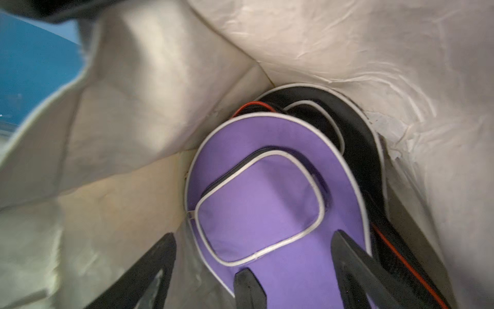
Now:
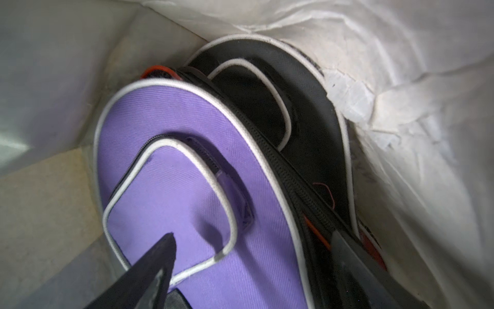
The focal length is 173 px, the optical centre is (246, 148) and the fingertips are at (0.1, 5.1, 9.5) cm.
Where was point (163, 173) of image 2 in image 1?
[266, 173]
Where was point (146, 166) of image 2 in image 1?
[250, 168]
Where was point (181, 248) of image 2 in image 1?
[268, 229]
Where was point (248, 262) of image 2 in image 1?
[325, 237]
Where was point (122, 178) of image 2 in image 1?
[224, 175]
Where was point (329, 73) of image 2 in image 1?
[372, 114]
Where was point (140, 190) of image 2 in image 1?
[238, 185]
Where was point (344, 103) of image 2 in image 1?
[385, 130]
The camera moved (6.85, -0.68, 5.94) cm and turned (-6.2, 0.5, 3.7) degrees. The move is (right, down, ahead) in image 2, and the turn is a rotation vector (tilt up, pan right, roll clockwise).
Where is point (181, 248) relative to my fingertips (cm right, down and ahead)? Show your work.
In image 1: (268, 229)
Lens distortion: small
Without the rotation = (268, 229) rotated by (6.2, -0.5, -3.7) degrees = (270, 206)
Parallax in x = 270 − 181 = 89 px
Pixels from centre = 270 − 246 = 24 px
Depth = (focal length × move right − pixels from centre × move ahead) / parallax = (173 × 6.85 − 24 × 5.94) / 89 = (1185.05 − 142.56) / 89 = 1042.49 / 89 = 11.7 cm
Right of the camera ≈ -4.5 cm
Down from the camera ≈ 6.3 cm
Offset = (right, down, depth) − fingertips = (-4.5, 6.3, 11.7) − (0.1, 5.1, 9.5) = (-4.6, 1.2, 2.2) cm
Between the fingers? no
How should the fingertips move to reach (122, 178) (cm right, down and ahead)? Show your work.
In image 1: (224, 175)
Lens distortion: small
Without the rotation = (224, 175) rotated by (6.2, -0.5, -3.7) degrees = (224, 157)
Parallax in x = 224 − 122 = 102 px
Pixels from centre = 224 − 246 = -22 px
Depth = (focal length × move right − pixels from centre × move ahead) / parallax = (173 × 6.85 − (-22) × 5.94) / 102 = (1185.05 − (-130.68)) / 102 = 1315.73 / 102 = 12.9 cm
Right of the camera = (x − centre x) × depth / focal length = (122 − 246) × 12.9 / 173 = -9.2 cm
Down from the camera = (y − centre y) × depth / focal length = (178 − 148) × 12.9 / 173 = 2.2 cm
Offset = (right, down, depth) − fingertips = (-9.2, 2.2, 12.9) − (0.1, 5.1, 9.5) = (-9.3, -2.9, 3.4) cm
Between the fingers? no
